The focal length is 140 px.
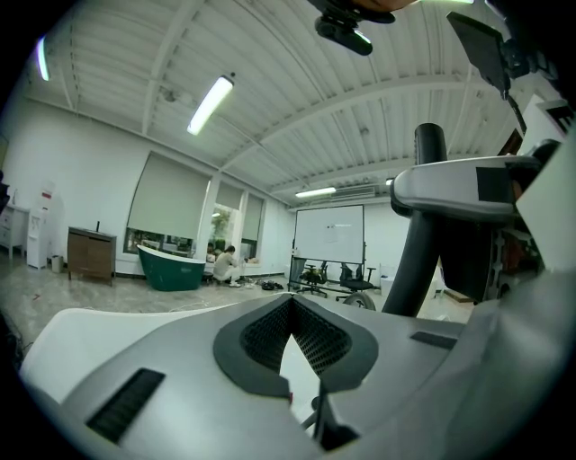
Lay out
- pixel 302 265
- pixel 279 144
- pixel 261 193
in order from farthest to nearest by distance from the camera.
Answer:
pixel 261 193 → pixel 302 265 → pixel 279 144

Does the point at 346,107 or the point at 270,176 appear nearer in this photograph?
the point at 346,107

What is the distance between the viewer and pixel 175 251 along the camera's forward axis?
2.431 metres

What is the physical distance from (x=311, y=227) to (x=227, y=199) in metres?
2.371

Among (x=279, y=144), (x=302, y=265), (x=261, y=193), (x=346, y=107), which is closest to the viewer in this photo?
(x=346, y=107)

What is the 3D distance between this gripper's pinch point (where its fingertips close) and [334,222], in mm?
2036

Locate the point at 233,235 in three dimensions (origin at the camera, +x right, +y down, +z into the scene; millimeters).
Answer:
(-1566, 200, 3514)

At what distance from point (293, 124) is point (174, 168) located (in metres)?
2.629

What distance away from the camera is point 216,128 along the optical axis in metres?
1.830

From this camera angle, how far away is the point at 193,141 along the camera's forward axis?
81.61 inches

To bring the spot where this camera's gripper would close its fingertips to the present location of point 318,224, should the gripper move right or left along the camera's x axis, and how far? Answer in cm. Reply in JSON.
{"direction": "right", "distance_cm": 42.9}

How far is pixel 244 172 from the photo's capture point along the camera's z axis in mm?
3267

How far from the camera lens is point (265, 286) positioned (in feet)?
9.248

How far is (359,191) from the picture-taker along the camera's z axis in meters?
3.246

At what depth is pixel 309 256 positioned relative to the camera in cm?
215.9

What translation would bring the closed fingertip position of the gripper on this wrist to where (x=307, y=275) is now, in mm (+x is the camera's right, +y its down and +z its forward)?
(301, 851, 2407)

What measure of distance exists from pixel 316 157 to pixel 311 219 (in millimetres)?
1339

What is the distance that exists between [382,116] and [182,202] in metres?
3.947

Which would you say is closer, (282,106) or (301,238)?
(282,106)

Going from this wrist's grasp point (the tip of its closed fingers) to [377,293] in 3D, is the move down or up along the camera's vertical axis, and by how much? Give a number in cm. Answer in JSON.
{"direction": "down", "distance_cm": 153.5}

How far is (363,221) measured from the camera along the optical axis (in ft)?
5.870

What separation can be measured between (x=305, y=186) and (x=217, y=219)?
94.49 inches

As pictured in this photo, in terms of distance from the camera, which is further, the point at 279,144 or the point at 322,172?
the point at 322,172

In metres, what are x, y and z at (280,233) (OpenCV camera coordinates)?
(-0.379, 0.162, 4.683)

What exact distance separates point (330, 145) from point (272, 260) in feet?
11.954

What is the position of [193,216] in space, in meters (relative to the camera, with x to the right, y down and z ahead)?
(-2.216, -0.281, 2.671)

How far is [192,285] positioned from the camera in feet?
6.362
